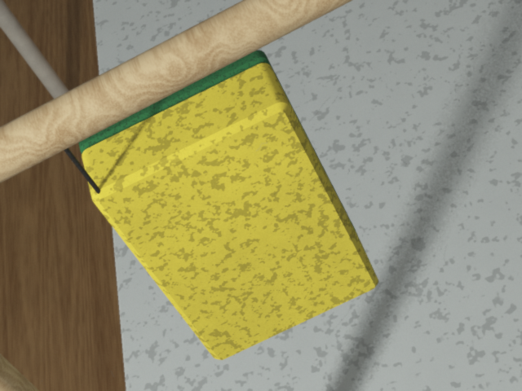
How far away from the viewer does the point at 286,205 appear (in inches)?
15.02

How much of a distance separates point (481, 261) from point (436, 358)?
2.48 inches

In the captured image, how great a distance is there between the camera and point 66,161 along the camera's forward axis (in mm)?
1893

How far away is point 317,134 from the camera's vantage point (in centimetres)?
74.5

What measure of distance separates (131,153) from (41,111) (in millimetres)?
40

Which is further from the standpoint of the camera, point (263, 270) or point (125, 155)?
point (263, 270)

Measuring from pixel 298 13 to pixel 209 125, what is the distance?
5.1 cm

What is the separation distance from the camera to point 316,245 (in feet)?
1.310

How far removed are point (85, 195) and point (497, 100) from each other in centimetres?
120.0

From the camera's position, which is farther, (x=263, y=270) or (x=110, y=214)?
(x=263, y=270)

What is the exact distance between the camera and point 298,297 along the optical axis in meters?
0.416

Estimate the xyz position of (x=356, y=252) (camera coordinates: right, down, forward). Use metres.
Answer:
(0.033, 0.020, 0.407)

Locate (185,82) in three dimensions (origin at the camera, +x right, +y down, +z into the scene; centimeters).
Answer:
(-2.1, -3.2, 33.0)

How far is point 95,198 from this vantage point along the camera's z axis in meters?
0.358

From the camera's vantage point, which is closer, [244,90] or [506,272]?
[244,90]

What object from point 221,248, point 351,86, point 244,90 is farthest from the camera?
point 351,86

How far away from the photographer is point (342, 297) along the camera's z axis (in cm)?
42.3

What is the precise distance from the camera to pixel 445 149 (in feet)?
2.290

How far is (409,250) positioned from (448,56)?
0.493 feet

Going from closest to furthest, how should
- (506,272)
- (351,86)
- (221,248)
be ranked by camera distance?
1. (221,248)
2. (506,272)
3. (351,86)

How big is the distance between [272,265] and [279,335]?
266mm

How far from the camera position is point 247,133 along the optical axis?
355 mm

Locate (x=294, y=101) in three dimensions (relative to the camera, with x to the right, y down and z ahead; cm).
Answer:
(2.3, -6.3, 77.1)
